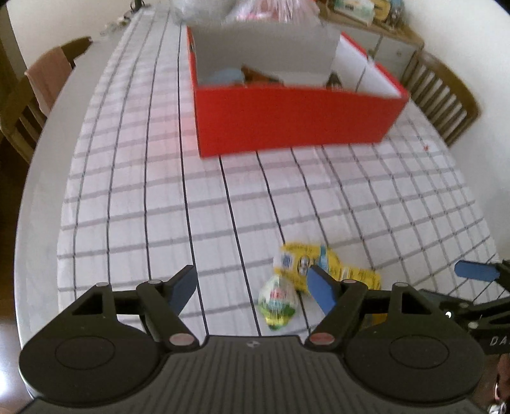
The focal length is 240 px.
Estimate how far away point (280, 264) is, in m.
0.217
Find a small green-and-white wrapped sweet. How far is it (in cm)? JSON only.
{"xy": [277, 303], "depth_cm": 19.6}
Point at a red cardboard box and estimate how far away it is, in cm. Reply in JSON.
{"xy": [293, 121], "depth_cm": 24.5}
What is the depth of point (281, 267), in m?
0.216
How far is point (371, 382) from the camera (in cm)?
3.9
